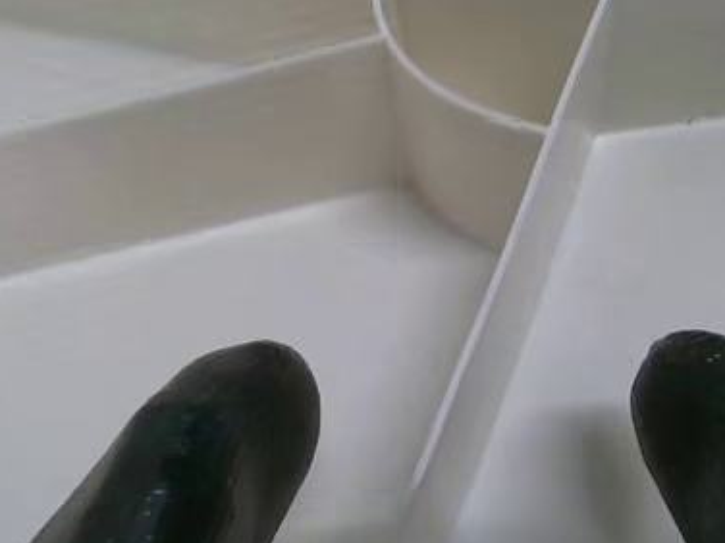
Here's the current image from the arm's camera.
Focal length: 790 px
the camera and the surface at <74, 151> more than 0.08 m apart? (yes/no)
yes
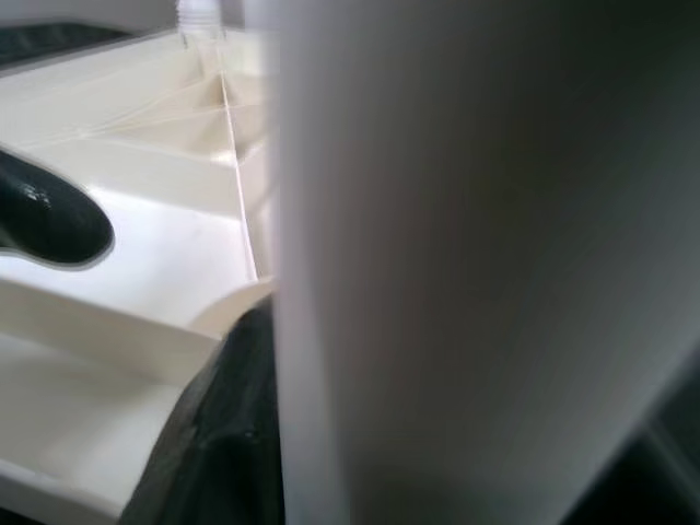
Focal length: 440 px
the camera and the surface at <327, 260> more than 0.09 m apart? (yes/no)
no
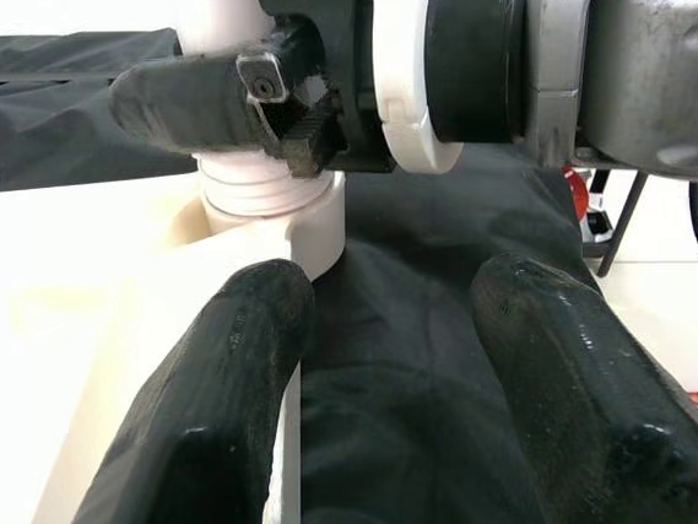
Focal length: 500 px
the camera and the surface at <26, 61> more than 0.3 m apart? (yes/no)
yes
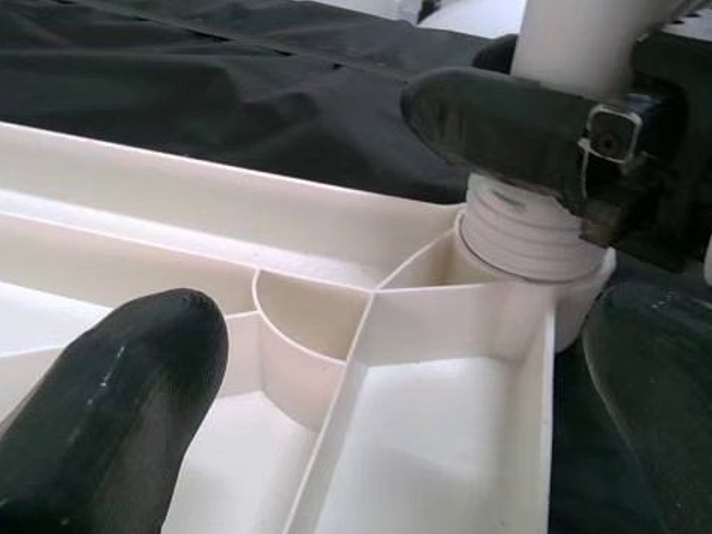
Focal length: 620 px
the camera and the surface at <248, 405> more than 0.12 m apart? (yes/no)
yes
